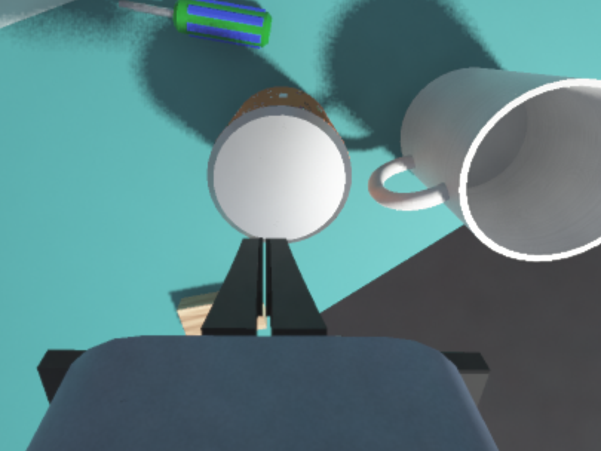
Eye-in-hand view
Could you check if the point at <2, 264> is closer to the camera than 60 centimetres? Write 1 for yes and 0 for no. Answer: 1
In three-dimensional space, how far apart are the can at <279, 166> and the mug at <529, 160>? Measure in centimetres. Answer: Somewhere around 19.7 centimetres.
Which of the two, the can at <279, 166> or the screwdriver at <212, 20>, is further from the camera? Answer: The screwdriver.
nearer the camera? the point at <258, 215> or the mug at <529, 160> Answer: Looks like the point at <258, 215>.
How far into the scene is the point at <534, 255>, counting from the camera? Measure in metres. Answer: The point at <534, 255> sits about 0.224 metres away.
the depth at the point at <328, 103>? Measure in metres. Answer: Roughly 0.293 metres from the viewpoint.
